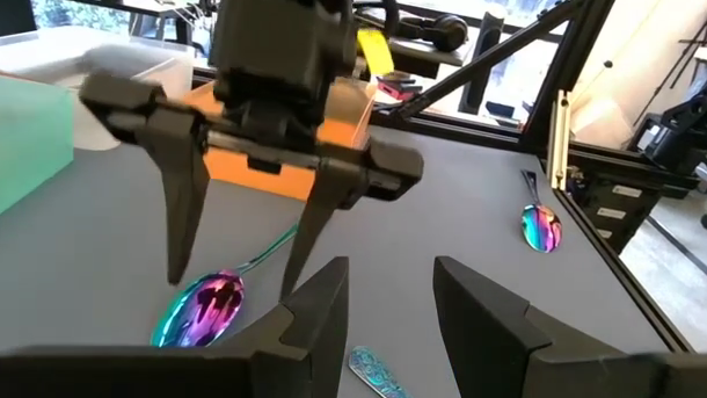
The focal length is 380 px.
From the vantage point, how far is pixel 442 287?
0.096 m

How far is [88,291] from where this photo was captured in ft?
0.806

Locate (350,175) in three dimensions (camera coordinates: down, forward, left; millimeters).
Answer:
(-12, 202, 2)

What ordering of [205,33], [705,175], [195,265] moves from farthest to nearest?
[205,33] > [705,175] > [195,265]

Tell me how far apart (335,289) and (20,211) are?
340mm

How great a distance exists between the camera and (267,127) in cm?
19.4

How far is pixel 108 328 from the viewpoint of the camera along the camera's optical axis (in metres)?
0.226

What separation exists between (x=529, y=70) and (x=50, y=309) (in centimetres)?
343.8

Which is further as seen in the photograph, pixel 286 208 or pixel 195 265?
pixel 286 208

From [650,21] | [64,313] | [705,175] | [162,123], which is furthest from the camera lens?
[650,21]

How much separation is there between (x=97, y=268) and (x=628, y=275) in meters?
0.464

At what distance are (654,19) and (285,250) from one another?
321.8 cm

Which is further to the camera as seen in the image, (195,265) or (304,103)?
(195,265)

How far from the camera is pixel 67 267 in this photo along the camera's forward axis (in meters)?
0.261

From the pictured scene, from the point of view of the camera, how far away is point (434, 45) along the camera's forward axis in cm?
96.3

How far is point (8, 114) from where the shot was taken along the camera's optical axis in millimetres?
352

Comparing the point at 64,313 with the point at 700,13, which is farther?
the point at 700,13

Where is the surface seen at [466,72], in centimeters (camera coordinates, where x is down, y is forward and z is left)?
(-18.6, 55.3, -16.6)

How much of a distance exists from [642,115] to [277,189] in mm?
3451

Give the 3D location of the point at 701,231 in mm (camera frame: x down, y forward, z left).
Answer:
(205, 2333, -2201)

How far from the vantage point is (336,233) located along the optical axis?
34.5cm

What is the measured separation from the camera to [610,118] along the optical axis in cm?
273.9

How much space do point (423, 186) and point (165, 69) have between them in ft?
1.181
